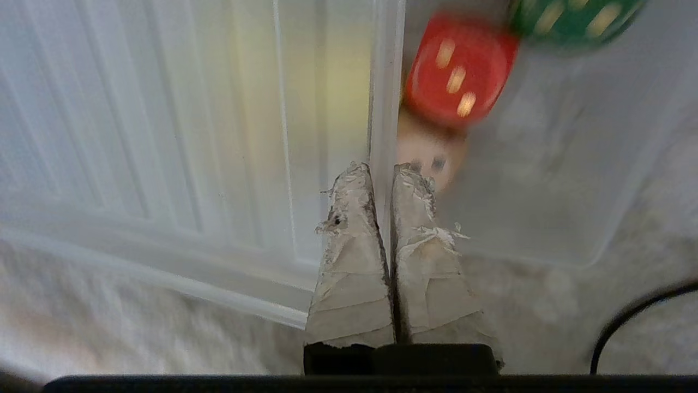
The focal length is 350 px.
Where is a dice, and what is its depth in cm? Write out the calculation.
Position in the image: (466, 52)
Edges: (416, 55), (502, 89)
Size in the image = √((502 - 416)² + (89 - 55)²) = 92 px
Actual size ≈ 4.7 cm
Depth = focal length × actual size / size in the image = 350 × 4.7 / 92 = 17.9 cm
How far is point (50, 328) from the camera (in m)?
0.756
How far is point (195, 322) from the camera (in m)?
0.543
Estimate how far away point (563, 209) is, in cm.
26.2
